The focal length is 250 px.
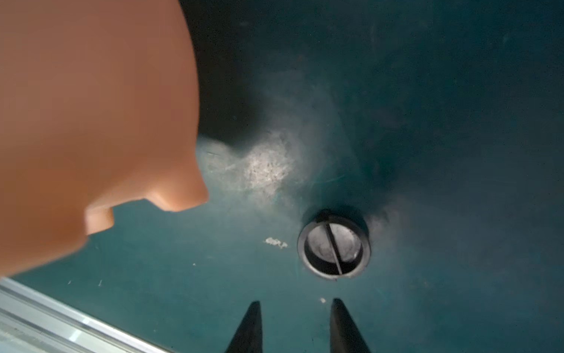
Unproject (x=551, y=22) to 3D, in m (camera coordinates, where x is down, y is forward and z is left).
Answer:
(-0.049, 0.083, -0.092)

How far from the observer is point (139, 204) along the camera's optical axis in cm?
14.7

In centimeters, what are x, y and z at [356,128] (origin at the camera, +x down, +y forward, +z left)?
(-1.9, 10.7, -3.2)

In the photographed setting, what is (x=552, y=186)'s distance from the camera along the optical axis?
0.098 m

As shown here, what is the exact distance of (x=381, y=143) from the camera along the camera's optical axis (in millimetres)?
107

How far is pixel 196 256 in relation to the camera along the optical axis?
0.150 meters

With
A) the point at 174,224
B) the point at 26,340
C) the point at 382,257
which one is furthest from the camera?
the point at 26,340

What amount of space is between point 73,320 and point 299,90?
0.782ft

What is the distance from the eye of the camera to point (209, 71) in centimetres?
11.3

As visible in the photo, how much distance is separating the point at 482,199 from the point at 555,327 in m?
0.075

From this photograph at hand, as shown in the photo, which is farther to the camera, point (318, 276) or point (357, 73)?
point (318, 276)

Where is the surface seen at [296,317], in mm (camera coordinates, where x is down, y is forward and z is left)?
(78, 149, -9)

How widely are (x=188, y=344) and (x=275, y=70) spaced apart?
0.595ft

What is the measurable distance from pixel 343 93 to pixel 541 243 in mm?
106

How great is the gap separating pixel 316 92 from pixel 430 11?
0.157 ft

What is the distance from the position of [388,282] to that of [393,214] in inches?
1.45

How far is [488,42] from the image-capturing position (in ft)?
0.289

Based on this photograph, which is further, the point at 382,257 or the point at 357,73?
the point at 382,257

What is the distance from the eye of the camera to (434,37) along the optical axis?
9.1 centimetres

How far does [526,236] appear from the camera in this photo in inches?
4.17

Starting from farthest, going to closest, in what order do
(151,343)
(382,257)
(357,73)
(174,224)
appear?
(151,343) > (174,224) > (382,257) > (357,73)

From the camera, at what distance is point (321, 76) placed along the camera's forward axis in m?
0.103

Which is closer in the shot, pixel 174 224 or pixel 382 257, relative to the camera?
pixel 382 257
